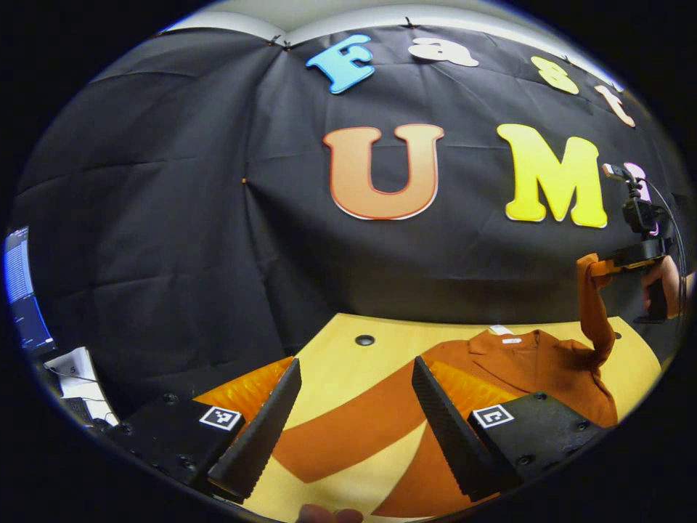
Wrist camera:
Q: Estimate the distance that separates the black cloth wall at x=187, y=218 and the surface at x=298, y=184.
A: roughly 12.9 inches
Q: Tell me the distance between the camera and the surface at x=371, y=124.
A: roughly 20.4 inches
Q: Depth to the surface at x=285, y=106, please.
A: roughly 21.8 inches
